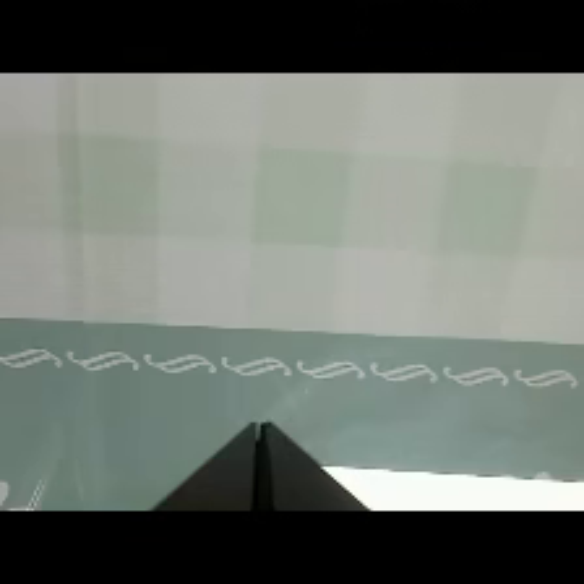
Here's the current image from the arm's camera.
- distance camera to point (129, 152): 25.3 cm
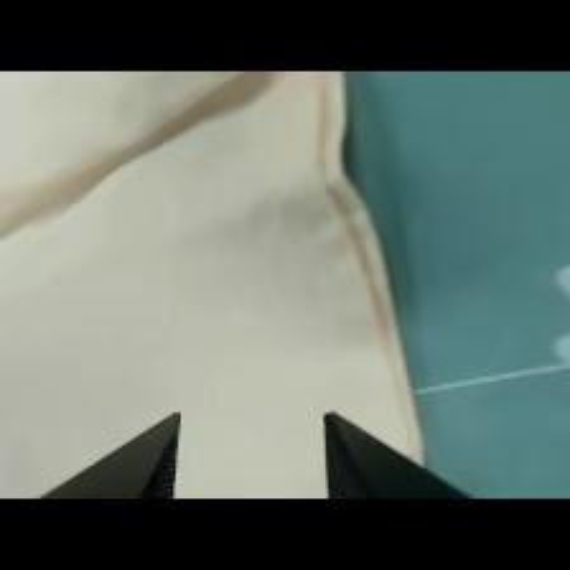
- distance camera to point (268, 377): 25.7 cm
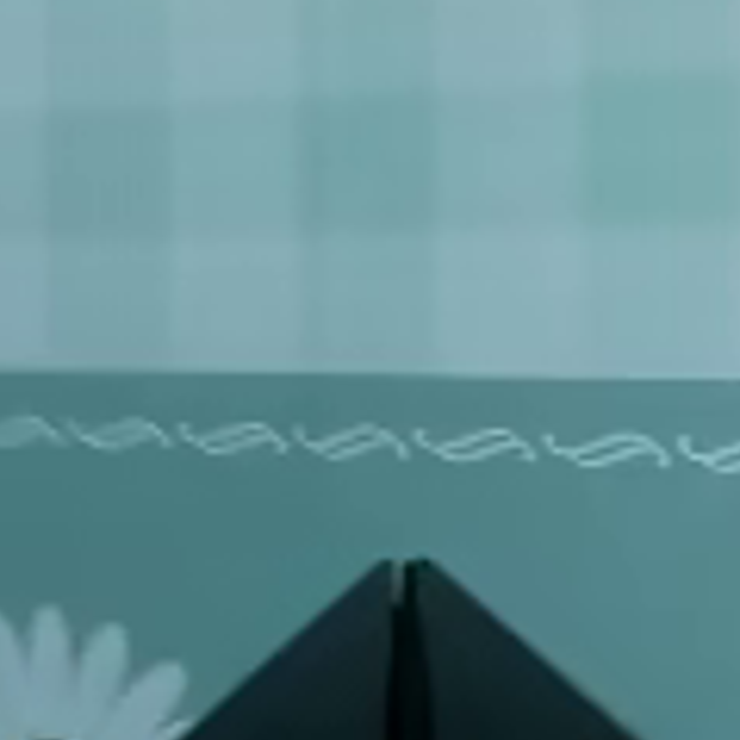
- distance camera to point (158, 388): 43.0 cm
